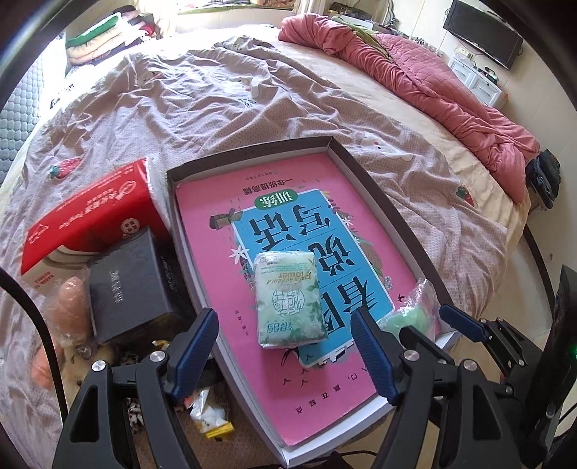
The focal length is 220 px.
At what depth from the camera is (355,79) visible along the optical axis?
1.737 ft

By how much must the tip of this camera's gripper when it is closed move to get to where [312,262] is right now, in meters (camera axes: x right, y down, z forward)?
(0.022, -0.027, 0.056)

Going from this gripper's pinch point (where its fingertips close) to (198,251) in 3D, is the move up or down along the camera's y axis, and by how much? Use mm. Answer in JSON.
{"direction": "up", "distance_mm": 36}

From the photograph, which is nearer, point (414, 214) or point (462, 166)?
point (414, 214)

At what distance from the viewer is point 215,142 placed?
0.264 meters

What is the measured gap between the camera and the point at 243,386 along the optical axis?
0.507 ft

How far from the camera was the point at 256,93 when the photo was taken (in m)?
0.370

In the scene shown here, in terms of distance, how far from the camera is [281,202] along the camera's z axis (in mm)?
244

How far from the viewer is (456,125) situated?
45.0 cm

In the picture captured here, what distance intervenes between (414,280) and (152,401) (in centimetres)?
26.4

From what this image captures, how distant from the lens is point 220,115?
314mm

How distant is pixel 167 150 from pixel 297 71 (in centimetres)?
36.6

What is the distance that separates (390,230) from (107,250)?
294mm

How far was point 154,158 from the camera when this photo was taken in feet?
0.865

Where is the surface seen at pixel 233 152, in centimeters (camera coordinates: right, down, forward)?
(-6.1, -11.6, 23.3)

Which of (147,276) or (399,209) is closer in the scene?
(147,276)

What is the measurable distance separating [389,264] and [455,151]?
0.476 meters

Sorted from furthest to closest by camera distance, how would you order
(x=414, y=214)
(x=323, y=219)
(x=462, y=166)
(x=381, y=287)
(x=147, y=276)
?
(x=462, y=166) → (x=414, y=214) → (x=323, y=219) → (x=381, y=287) → (x=147, y=276)

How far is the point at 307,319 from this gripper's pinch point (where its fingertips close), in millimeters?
38

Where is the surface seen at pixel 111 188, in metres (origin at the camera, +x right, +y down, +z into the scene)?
(-0.151, -0.055, 0.141)

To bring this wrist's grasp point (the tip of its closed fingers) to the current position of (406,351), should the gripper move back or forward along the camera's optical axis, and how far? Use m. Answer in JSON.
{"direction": "back", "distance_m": 0.056}

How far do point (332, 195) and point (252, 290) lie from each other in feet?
0.496

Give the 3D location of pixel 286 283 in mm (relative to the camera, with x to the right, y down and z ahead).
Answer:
(0, 24, 173)

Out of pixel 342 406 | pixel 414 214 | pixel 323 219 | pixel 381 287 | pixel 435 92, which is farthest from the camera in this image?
pixel 435 92

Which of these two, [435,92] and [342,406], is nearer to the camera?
[342,406]

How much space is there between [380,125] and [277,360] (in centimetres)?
43.4

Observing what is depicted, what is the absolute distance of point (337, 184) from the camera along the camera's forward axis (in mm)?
272
